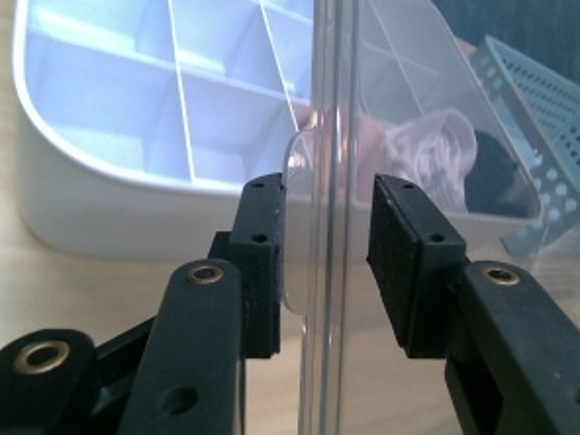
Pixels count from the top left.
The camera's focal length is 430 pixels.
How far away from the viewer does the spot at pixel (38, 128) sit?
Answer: about 12.2 cm
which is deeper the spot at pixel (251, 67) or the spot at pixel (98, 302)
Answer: the spot at pixel (251, 67)
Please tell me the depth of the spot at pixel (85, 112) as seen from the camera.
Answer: about 20.9 cm
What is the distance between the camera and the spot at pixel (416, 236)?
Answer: about 8.0 cm
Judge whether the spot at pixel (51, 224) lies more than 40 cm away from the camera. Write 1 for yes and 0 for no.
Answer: 0
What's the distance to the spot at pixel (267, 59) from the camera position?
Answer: about 25.0 cm
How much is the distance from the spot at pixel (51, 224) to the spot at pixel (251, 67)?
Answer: about 16.4 cm
